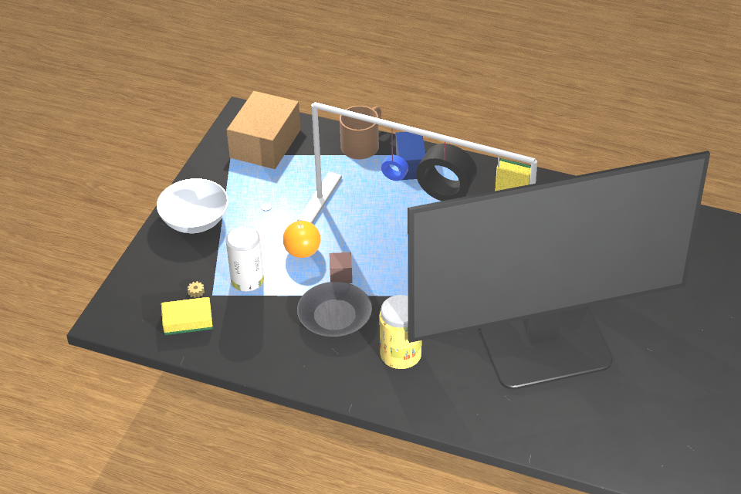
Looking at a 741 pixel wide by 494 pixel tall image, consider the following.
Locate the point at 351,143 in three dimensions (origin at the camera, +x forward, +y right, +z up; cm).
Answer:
(317.9, -4.0, 22.2)

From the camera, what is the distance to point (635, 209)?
260.7 centimetres

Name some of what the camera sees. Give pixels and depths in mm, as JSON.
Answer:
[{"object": "mug", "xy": [360, 133], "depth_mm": 3156}, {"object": "can", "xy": [245, 258], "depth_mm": 2865}]

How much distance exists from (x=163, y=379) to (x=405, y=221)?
881mm

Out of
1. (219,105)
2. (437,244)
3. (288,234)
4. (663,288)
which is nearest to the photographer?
(437,244)

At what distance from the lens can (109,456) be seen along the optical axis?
3.455m

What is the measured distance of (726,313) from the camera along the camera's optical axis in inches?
112.97

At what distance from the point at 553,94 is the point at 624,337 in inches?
65.08

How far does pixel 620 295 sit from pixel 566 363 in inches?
6.36

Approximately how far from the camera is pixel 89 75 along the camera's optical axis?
446.9 cm

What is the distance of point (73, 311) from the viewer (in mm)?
3783

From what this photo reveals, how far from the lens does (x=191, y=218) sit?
3082 millimetres

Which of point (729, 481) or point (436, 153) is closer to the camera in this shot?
point (729, 481)

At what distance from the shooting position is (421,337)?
2.701 m

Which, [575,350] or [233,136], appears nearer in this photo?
[575,350]

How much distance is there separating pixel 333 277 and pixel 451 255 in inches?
16.62

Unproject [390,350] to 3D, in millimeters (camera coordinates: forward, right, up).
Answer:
(2751, 36, -192)

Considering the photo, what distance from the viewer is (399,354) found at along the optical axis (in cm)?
275.0
